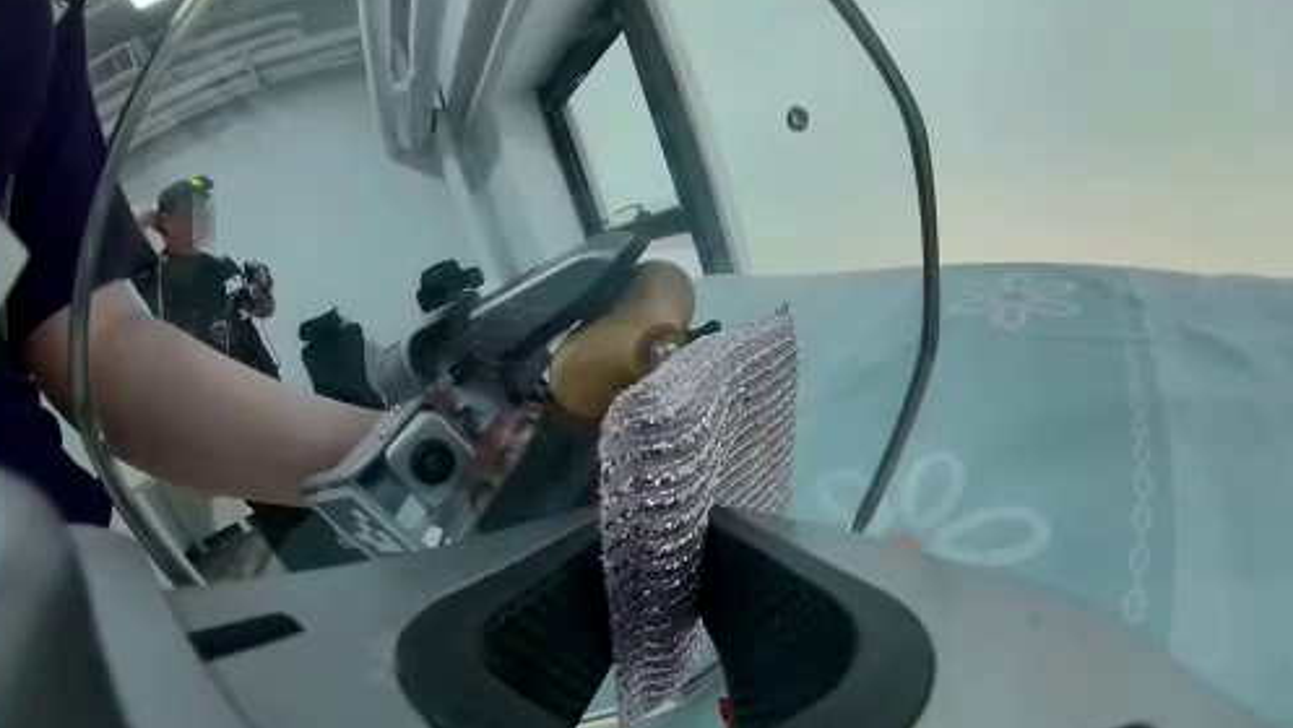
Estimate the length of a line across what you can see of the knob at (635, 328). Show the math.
True span: about 7.0 cm
Edges: (557, 402), (688, 279)
Span in the image = sqrt((688 - 557)^2 + (402 - 279)^2) = 180 px
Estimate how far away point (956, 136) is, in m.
0.696
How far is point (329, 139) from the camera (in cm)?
219.8
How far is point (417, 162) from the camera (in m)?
2.543
